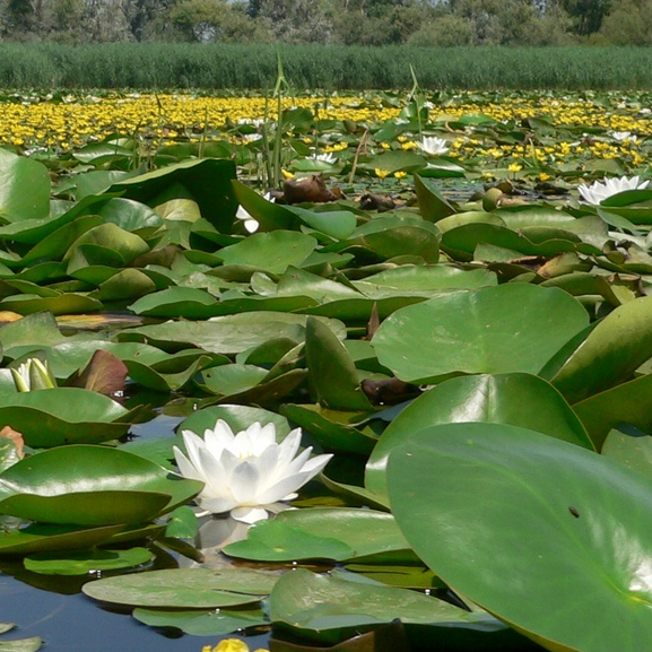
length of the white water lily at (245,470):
10.7 cm
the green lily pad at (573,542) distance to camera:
102.0 cm
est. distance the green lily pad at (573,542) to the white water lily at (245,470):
31.8 cm
